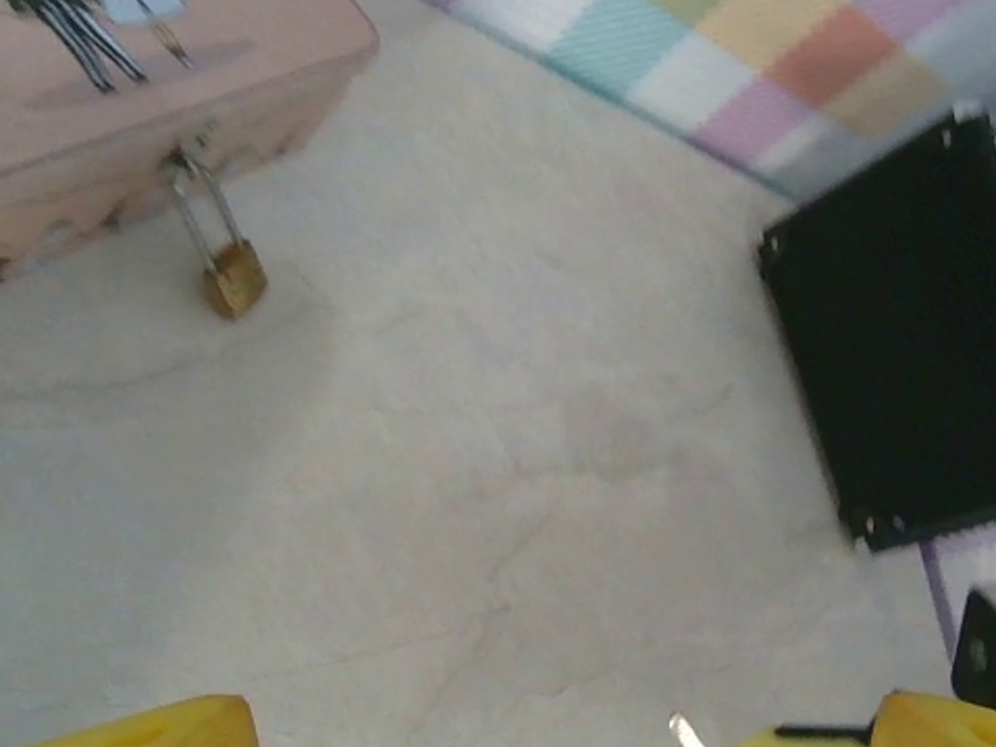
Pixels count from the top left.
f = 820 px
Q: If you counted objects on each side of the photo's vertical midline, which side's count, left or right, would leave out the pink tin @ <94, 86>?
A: right
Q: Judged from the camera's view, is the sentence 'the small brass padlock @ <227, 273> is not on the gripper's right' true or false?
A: true
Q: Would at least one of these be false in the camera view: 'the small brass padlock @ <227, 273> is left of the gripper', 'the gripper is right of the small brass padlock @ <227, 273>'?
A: no
